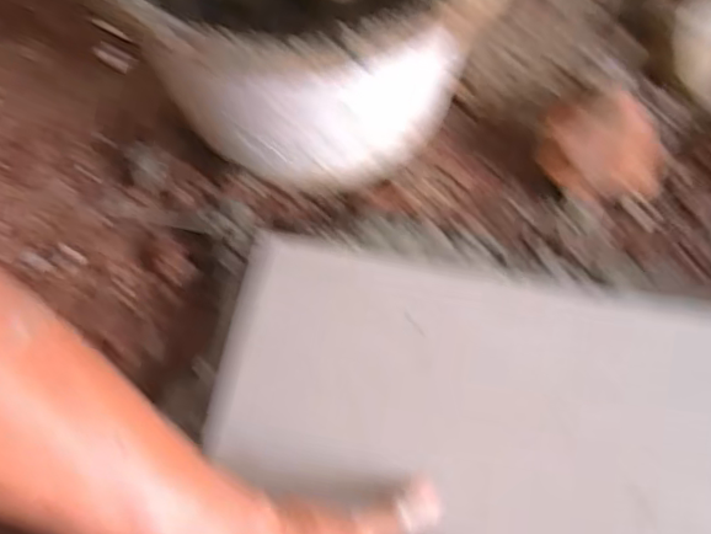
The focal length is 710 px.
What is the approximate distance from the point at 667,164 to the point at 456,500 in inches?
12.30

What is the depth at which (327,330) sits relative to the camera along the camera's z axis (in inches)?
18.04

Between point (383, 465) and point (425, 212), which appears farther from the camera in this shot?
point (425, 212)

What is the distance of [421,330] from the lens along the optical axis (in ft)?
1.489

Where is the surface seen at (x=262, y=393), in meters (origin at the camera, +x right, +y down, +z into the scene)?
(-0.057, 0.078, 0.440)

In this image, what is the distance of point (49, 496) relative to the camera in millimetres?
255

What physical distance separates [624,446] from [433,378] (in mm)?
119

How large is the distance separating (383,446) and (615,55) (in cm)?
36.9

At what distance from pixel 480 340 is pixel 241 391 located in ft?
0.499

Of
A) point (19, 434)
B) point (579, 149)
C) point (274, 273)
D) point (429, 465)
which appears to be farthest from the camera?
point (579, 149)

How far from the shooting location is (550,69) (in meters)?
0.571

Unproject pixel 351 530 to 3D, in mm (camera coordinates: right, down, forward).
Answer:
(-2, 134, 358)

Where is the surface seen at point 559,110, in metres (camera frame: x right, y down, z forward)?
(0.158, -0.121, 0.543)

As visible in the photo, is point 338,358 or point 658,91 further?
point 658,91

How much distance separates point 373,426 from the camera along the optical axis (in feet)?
1.415

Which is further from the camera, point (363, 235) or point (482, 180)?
point (482, 180)

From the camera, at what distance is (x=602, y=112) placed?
51.7 centimetres

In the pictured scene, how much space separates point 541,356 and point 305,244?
17.2cm

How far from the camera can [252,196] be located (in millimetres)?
527

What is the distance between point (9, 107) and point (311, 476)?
41.6 centimetres

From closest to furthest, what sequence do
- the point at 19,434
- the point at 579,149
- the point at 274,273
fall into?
the point at 19,434
the point at 274,273
the point at 579,149

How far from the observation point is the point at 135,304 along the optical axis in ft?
1.667

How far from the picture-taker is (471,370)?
44.0 centimetres
